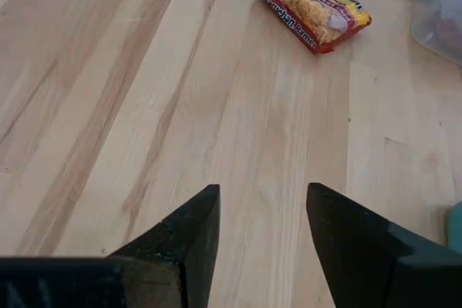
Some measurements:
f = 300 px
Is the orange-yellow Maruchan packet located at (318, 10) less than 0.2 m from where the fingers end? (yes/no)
No

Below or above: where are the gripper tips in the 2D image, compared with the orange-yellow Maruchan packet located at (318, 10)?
Below

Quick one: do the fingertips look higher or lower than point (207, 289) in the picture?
Higher

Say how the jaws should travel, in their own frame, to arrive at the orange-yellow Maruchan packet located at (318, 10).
Right by 0.087 m / up by 0.077 m / forward by 0.285 m

